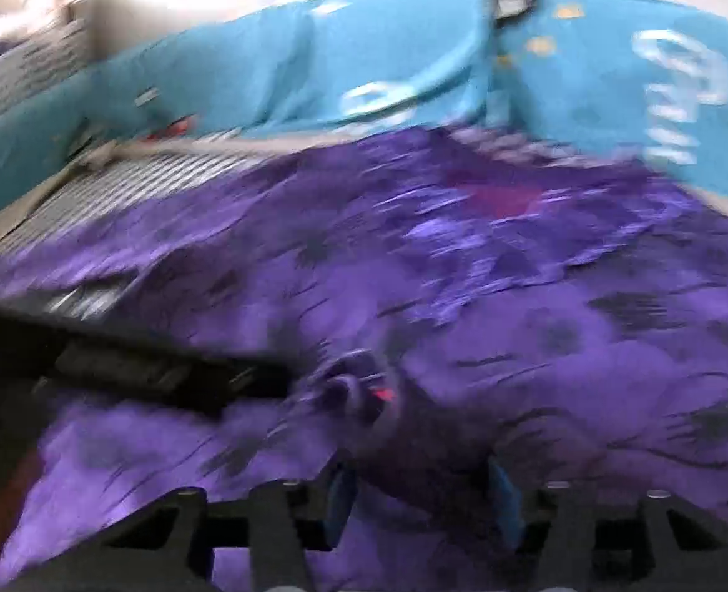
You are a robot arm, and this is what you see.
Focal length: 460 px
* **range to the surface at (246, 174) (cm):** 42.0
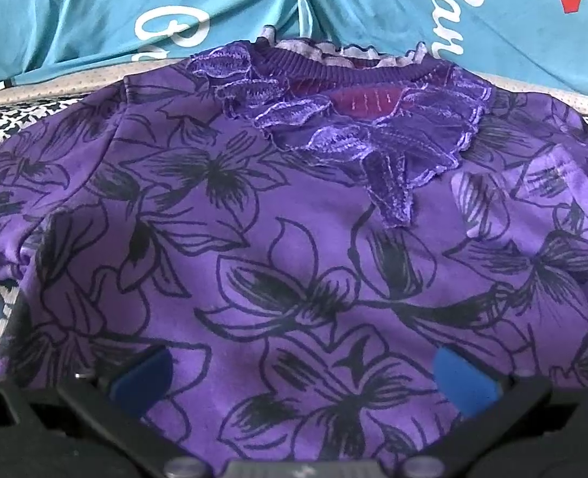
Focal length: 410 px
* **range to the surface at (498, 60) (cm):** 39.0
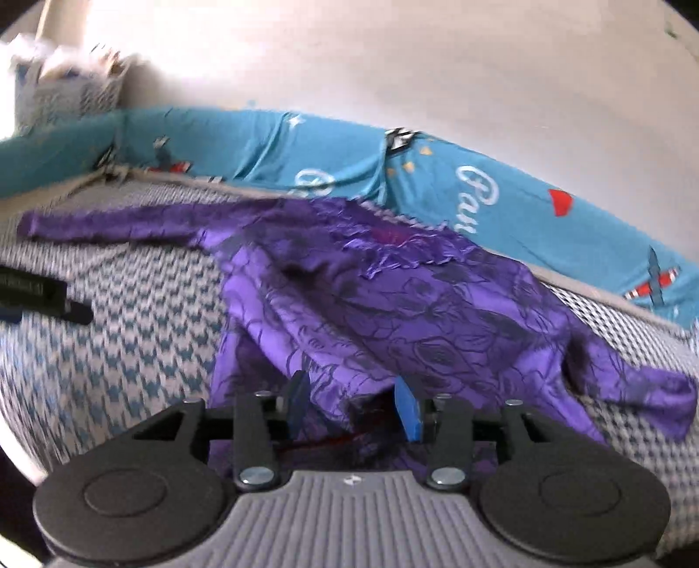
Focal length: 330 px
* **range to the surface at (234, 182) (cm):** 57.7
